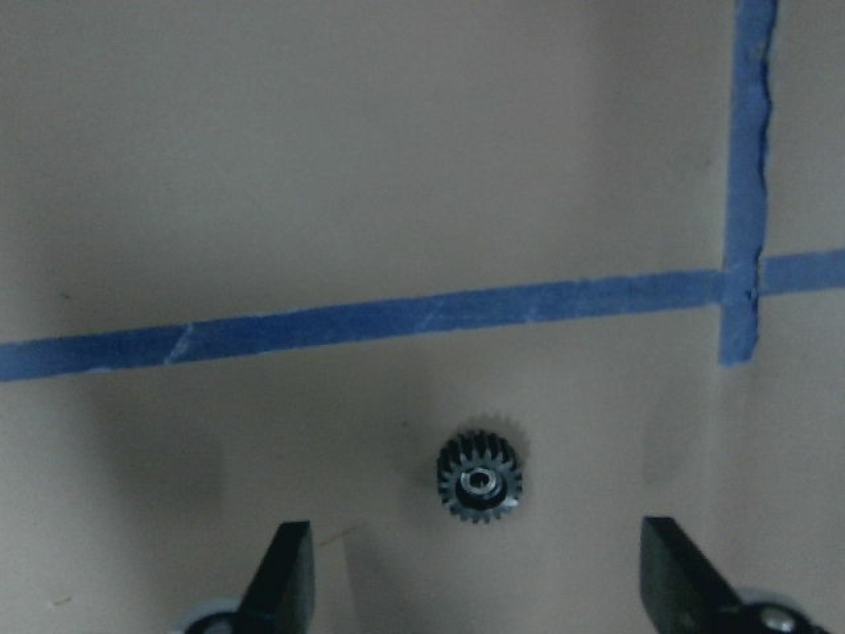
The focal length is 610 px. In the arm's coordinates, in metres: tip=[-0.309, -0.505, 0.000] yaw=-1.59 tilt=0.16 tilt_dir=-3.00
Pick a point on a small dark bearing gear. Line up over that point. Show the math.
Small dark bearing gear: pixel (479, 476)
Going straight down, the gripper lands at: (471, 526)
Gap right in the image ≈ 0.003 m
Gap up in the image ≈ 0.015 m
Image right, in the arm's axes = (cos(yaw), sin(yaw)) = (cos(-1.59), sin(-1.59)) = (-0.019, -1.000)
Image up, in the arm's axes = (-sin(yaw), cos(yaw)) = (1.000, -0.019)
Move = gap right × image right + gap up × image up = 0.003 × (-0.019, -1.000) + 0.015 × (1.000, -0.019) = (0.015, -0.003) m
Goal = tip + move = (-0.309, -0.505) + (0.015, -0.003) = (-0.294, -0.508) m
Distance to move = √(0.015² + (-0.003)²) = 0.015 m
Already lined up (within 0.02 m)? 0.015 < 0.02, so yes
